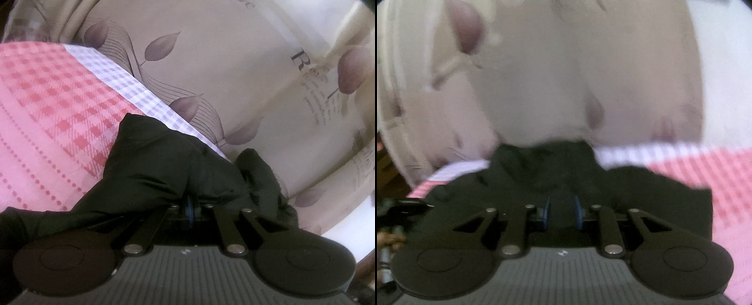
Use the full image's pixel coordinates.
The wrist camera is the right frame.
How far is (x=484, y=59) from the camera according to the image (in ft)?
0.975

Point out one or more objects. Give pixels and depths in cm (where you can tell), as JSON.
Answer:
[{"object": "curtain", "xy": [564, 82], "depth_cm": 32.5}, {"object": "garment", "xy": [646, 187]}]

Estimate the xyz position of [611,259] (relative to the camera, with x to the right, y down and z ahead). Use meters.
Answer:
(0.016, 0.034, 0.051)

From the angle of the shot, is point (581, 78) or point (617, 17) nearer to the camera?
point (617, 17)

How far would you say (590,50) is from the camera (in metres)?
0.254

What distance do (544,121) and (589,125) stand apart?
0.331 ft

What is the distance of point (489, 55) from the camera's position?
0.964 ft

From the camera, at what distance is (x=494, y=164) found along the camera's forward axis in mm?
314

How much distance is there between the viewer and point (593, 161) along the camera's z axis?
0.926 feet

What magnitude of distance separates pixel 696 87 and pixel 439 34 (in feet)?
2.254

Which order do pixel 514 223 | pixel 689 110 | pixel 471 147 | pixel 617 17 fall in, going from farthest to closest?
1. pixel 471 147
2. pixel 689 110
3. pixel 617 17
4. pixel 514 223

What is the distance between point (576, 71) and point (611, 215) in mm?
294

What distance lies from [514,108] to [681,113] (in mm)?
359

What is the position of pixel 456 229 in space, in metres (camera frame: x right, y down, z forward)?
(-0.049, 0.032, 0.064)

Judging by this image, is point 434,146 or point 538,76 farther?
point 434,146

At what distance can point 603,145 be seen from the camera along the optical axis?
1.189ft

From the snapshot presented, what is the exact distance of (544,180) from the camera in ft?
0.873

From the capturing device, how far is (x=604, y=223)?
0.075 metres
